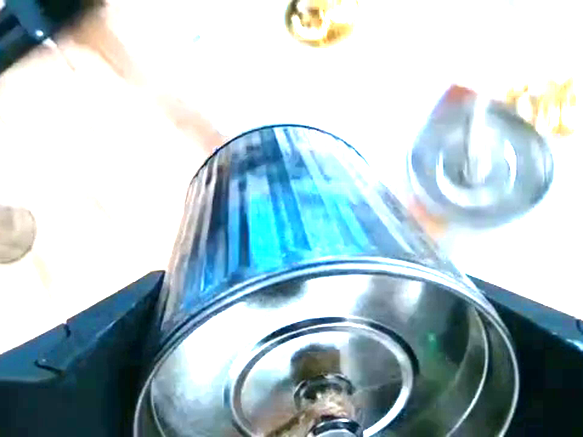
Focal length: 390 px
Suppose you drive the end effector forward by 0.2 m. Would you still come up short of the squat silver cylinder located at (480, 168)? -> No
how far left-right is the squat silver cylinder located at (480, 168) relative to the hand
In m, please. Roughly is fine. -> right: 0.10
